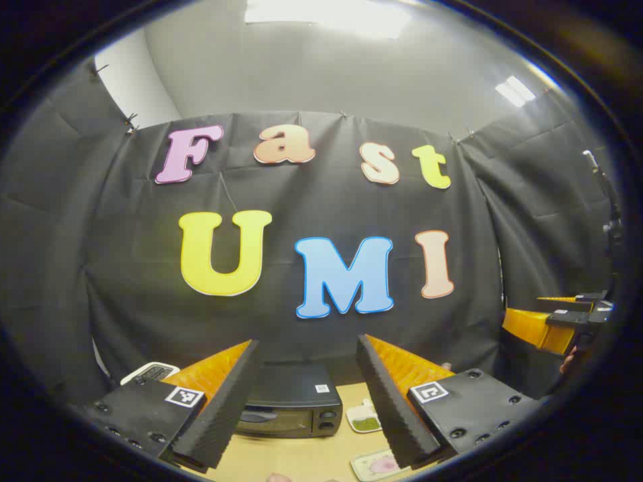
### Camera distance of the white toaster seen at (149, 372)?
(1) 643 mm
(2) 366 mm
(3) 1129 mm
2

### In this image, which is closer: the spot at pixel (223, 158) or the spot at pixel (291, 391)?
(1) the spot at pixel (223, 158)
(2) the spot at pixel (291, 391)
2

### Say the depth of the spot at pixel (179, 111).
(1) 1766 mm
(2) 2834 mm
1

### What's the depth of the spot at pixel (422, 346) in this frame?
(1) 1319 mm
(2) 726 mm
2

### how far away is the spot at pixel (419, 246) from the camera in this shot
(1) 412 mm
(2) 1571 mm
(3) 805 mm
3

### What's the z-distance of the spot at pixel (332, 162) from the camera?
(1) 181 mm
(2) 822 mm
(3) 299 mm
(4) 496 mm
2

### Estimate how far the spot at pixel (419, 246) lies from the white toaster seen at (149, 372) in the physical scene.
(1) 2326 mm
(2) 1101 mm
2

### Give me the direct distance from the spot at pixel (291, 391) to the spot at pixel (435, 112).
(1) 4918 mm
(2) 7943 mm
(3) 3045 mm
3

